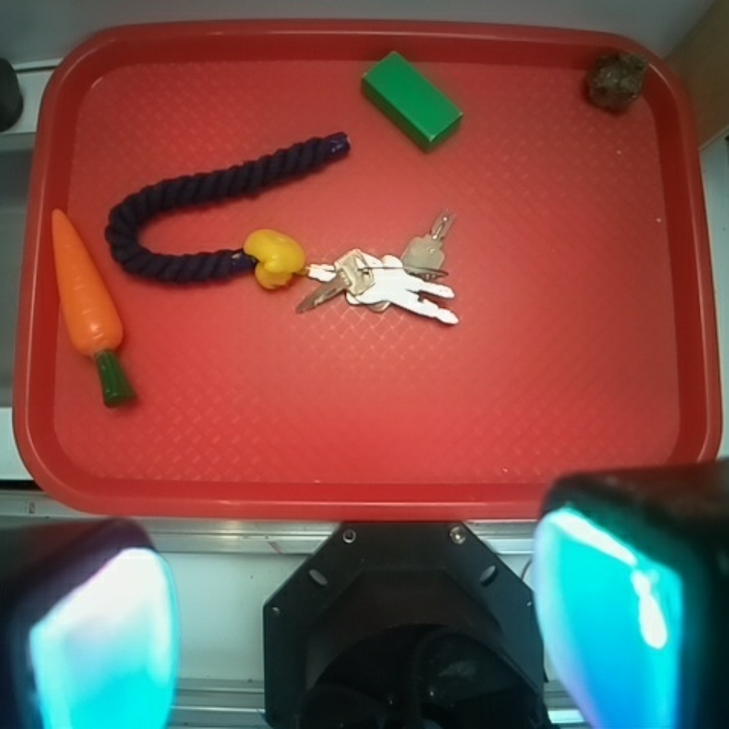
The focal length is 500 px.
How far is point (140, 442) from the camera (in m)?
0.291
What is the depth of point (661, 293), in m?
0.306
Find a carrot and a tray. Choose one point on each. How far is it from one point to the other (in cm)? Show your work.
Carrot: at (88, 298), depth ≈ 28.5 cm
Tray: at (580, 410), depth ≈ 29.8 cm
Offset across the image ≈ 29.7 cm
Depth offset = 29.8 - 28.5 = 1.3 cm
Total distance = √(offset across the image² + depth offset²) = √(29.7² + 1.3²) = 29.7 cm
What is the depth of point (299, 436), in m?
0.294
